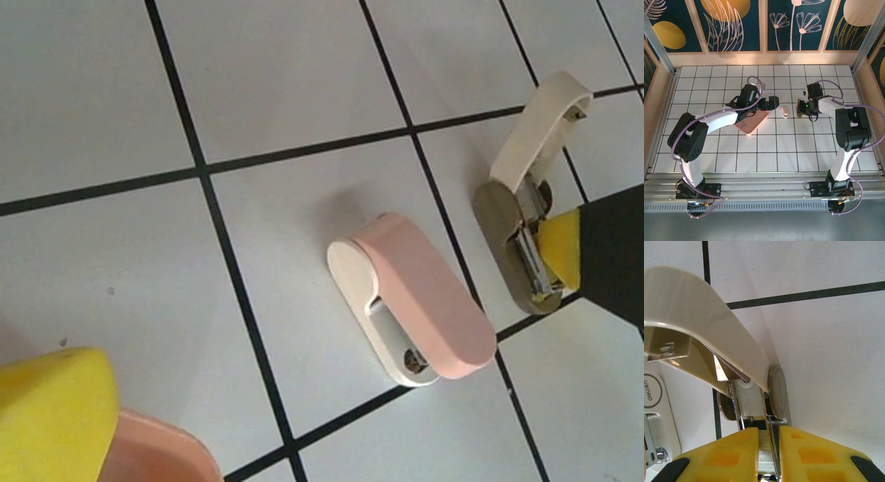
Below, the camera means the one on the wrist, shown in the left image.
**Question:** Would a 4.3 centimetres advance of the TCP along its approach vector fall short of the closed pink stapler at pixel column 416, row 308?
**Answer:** Yes

